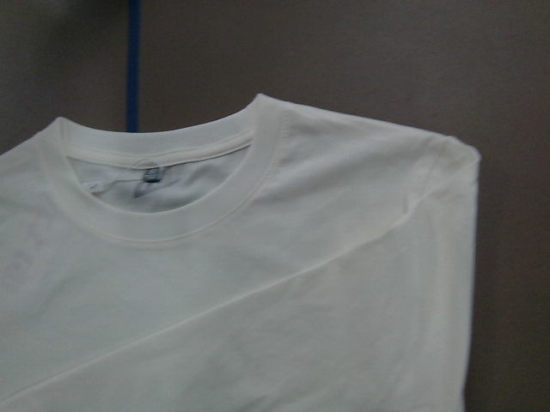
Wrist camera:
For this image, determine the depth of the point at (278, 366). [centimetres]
26.4
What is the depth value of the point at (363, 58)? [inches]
11.4
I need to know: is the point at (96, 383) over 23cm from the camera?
Yes.
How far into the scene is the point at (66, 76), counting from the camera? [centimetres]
33.2
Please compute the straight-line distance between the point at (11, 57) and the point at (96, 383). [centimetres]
28.3
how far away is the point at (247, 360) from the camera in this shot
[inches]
10.6
